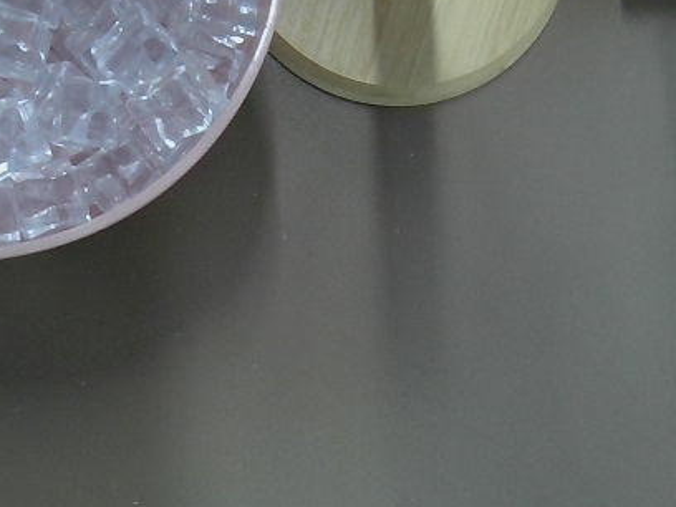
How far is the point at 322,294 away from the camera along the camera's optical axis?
0.328 m

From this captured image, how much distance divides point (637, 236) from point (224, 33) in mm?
202

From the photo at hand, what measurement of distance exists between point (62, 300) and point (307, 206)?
0.112m

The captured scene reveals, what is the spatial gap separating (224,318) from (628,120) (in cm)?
19.7

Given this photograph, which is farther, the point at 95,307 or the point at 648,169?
the point at 648,169

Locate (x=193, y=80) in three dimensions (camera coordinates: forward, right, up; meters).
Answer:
(0.254, -0.048, 0.057)

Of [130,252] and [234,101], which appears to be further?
[130,252]

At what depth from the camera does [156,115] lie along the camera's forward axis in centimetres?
25.4

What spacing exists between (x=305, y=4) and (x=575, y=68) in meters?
0.122

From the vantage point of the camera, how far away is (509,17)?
13.36 inches

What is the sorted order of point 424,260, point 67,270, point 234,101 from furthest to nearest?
point 424,260 > point 67,270 > point 234,101

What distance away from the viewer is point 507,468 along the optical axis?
33.2 centimetres

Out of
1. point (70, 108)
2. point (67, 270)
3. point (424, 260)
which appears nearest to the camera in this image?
point (70, 108)

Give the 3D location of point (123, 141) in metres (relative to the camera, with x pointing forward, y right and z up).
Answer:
(0.256, -0.072, 0.038)

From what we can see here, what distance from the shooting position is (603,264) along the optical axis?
0.345 m

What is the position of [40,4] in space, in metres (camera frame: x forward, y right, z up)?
(0.279, -0.110, 0.092)

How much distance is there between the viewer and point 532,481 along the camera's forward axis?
33.3 centimetres

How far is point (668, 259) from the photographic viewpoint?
34.9 centimetres

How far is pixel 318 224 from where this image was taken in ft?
1.085

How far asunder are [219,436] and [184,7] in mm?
170

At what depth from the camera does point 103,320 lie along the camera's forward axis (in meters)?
0.315

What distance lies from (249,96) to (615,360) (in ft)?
0.640
